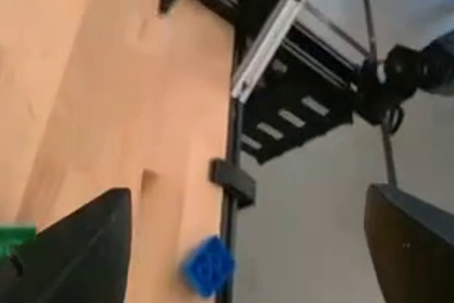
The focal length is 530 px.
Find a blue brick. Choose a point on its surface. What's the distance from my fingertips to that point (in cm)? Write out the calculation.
Where the fingertips would meet: at (246, 203), depth: about 11.0 cm
Blue brick: at (210, 266), depth: about 43.7 cm
Forward = object depth - fingertip depth = 43.7 - 11.0 = 32.7 cm
Right of the fingertips: about 0.1 cm
Down from the fingertips: about 10.9 cm
Total distance = sqrt(forward^2 + right^2 + down^2) = sqrt(32.7^2 + 0.1^2 + 10.9^2) = 34.5 cm
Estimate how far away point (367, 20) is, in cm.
309.0
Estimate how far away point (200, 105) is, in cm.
55.2
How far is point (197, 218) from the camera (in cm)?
47.9
